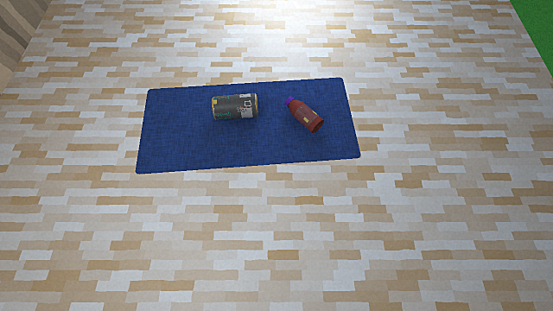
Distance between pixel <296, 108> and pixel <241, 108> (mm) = 151
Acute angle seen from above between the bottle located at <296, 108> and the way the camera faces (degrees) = 43
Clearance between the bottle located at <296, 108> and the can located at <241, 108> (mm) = 77
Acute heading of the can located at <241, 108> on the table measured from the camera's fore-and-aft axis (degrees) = 84
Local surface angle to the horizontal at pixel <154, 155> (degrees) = 0
